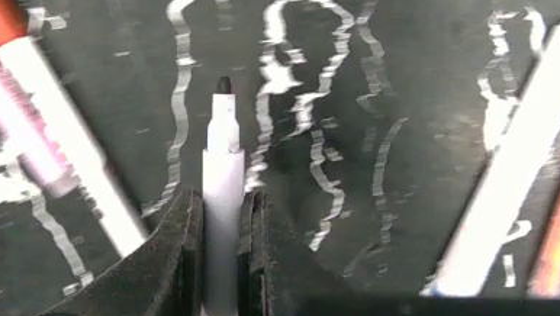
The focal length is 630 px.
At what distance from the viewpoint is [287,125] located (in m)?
0.193

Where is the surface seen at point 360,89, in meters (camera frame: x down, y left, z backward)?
(-0.020, -0.024, -0.186)

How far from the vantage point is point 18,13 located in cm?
19.3

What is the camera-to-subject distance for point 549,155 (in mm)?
183

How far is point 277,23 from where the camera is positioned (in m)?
0.183

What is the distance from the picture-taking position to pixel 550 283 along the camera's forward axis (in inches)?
7.65

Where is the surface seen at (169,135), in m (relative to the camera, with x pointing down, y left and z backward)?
(-0.007, 0.036, -0.201)

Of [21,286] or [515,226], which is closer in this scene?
[515,226]

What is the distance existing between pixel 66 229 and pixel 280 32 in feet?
0.343

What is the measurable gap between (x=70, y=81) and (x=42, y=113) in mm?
13

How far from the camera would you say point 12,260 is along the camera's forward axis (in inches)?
9.04

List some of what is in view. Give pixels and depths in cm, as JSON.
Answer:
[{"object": "bare black-tipped pen", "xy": [224, 141], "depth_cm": 13.6}]

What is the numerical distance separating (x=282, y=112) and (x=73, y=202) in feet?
0.267

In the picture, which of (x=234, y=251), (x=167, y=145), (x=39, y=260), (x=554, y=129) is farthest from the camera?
(x=39, y=260)

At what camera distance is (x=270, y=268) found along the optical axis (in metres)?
0.094

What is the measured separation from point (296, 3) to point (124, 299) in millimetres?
119

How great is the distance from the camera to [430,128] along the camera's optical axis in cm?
18.6

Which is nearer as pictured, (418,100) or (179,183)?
(418,100)
